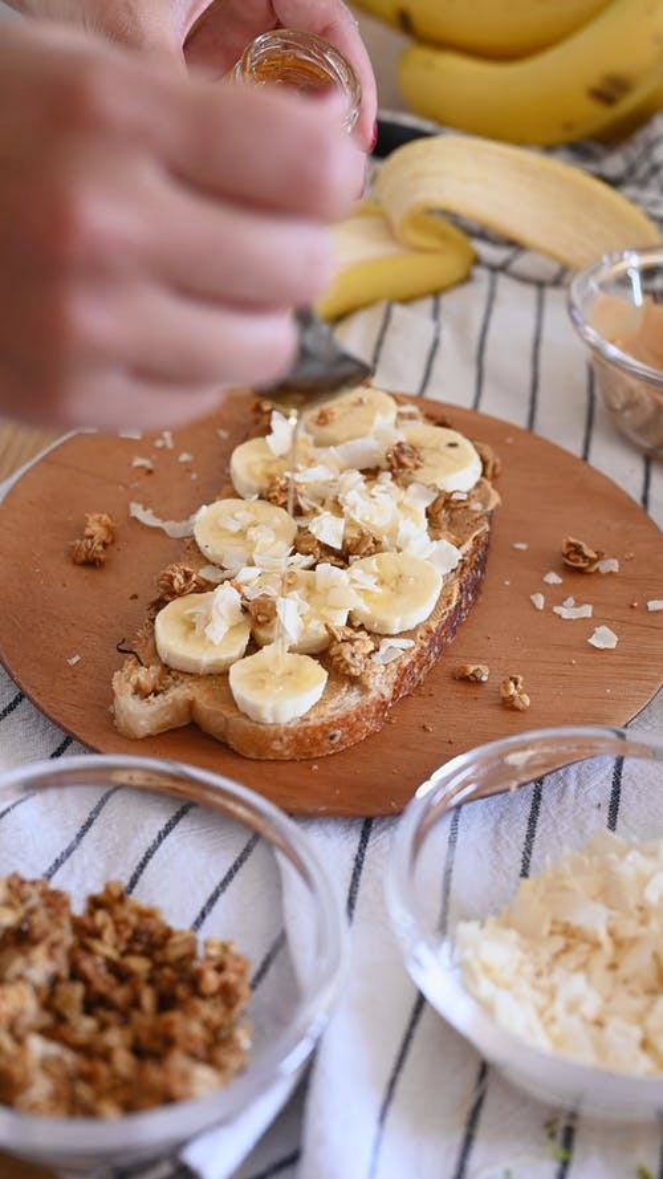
<question>Before the grasp: does the banana peel @ (391, 261) fit within a 0.03m grip aperture? Return a boolean.</question>
<answer>false</answer>
<question>The slice of toast @ (344, 657) — how wide is it in reality?</question>
<answer>0.095m</answer>
<question>0.04m of clearance, enough for the toast on cutting board? Return a boolean.</question>
<answer>false</answer>
<question>Estimate the real-world distance between the banana slice @ (309, 609) and the banana peel @ (391, 261).</question>
<answer>0.310m</answer>
